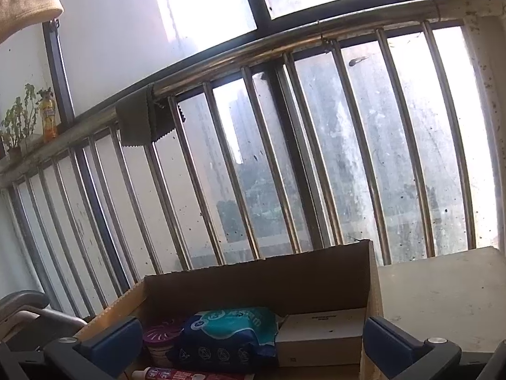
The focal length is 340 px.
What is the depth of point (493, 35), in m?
0.63
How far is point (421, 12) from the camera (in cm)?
64.0
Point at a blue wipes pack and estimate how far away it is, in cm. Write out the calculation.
Position in the image: (216, 340)
Opposite edges: (222, 309), (222, 371)
Size in pixels = 371 - 309 = 62 px
True size ≈ 7.3 cm
Depth = focal length · true size / size in pixels = 340 · 7.3 / 62 = 40.0 cm
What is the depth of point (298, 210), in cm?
100.0
